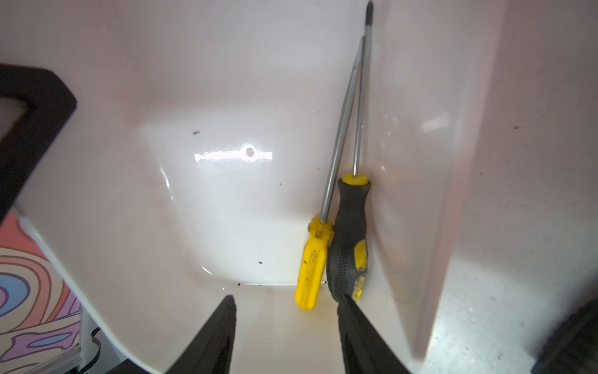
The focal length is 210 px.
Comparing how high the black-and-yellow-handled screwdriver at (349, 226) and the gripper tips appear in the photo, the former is higher.
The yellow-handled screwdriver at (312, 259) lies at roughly 135 mm from the camera.
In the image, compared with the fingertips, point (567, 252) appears higher.
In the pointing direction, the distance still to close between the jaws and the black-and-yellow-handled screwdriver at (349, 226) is 40 mm.
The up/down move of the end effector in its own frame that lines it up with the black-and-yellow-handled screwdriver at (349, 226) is 12 mm up.
